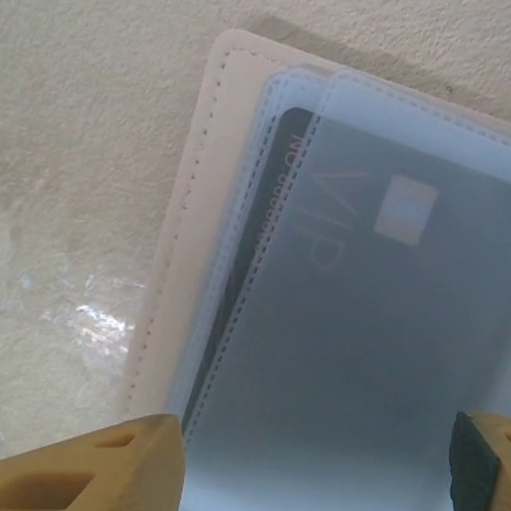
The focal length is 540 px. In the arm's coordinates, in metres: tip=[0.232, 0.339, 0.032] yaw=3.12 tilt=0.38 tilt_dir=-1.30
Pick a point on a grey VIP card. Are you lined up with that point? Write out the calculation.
Grey VIP card: at (403, 309)
Spot straight below the gripper: (328, 407)
Gap right in the picture ≈ 0.014 m
Gap up in the picture ≈ 0.021 m
Picture right, in the arm's axes = (cos(yaw), sin(yaw)) = (cos(3.12), sin(3.12)) = (-1.000, 0.022)
Picture up, in the arm's axes = (-sin(yaw), cos(yaw)) = (-0.022, -1.000)
Move = gap right × picture right + gap up × picture up = 0.014 × (-1.000, 0.022) + 0.021 × (-0.022, -1.000) = (-0.014, -0.021) m
Goal = tip + move = (0.232, 0.339) + (-0.014, -0.021) = (0.218, 0.318) m
Distance to move = √((-0.014)² + (-0.021)²) = 0.025 m
Lined up (within 0.02 m)? 0.025 ≥ 0.02, so no
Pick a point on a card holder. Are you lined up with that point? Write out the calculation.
Card holder: at (186, 261)
Spot straight below the gripper: (328, 407)
Gap right in the picture ≈ -0.031 m
Gap up in the picture ≈ 0.028 m
Picture right, in the arm's axes = (cos(yaw), sin(yaw)) = (cos(3.12), sin(3.12)) = (-1.000, 0.022)
Picture up, in the arm's axes = (-sin(yaw), cos(yaw)) = (-0.022, -1.000)
Move = gap right × picture right + gap up × picture up = -0.031 × (-1.000, 0.022) + 0.028 × (-0.022, -1.000) = (0.030, -0.029) m
Goal = tip + move = (0.232, 0.339) + (0.030, -0.029) = (0.262, 0.310) m
Distance to move = √(0.030² + (-0.029)²) = 0.042 m
Lined up (within 0.02 m)? 0.042 ≥ 0.02, so no
